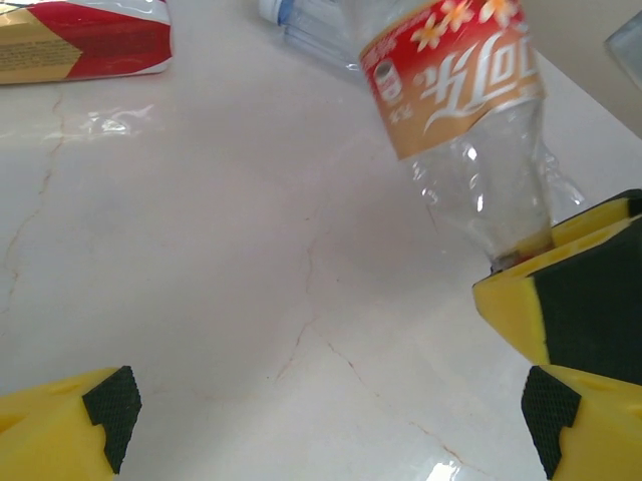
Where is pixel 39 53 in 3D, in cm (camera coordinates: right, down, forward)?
(-16.8, -11.1, 23.2)

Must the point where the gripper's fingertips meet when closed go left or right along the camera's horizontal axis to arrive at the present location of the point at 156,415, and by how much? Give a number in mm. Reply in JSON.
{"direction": "left", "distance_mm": 84}

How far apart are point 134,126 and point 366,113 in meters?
0.182

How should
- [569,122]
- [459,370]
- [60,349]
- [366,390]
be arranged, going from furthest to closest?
1. [569,122]
2. [459,370]
3. [366,390]
4. [60,349]

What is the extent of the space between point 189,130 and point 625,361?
0.271m

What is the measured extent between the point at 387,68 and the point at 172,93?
0.198m

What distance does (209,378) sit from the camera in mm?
209

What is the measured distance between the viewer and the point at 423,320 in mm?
260

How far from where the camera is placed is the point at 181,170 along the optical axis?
0.262 m

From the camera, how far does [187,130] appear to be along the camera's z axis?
0.278m

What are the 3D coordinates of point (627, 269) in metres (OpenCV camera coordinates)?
(0.096, 0.009, 0.123)

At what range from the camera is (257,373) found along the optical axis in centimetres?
21.7

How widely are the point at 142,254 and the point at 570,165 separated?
1.269 ft

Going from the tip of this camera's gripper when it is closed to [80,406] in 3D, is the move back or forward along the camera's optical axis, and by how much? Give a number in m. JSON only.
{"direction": "back", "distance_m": 0.017}

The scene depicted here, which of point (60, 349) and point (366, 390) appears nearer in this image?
point (60, 349)

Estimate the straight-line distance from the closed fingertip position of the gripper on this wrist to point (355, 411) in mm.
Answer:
144

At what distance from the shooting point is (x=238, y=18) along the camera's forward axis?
0.346m

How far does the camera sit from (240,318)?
22.8cm

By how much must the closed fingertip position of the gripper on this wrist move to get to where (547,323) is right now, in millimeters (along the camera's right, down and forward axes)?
(80, -5, 48)

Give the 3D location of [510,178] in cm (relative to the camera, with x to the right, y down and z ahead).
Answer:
(7.3, -2.4, 15.3)

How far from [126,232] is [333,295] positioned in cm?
13.0

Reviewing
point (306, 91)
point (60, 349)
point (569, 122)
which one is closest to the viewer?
point (60, 349)

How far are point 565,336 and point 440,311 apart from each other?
129 millimetres

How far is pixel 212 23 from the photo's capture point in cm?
33.4

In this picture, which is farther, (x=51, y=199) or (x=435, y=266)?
(x=435, y=266)

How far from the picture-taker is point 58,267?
214mm
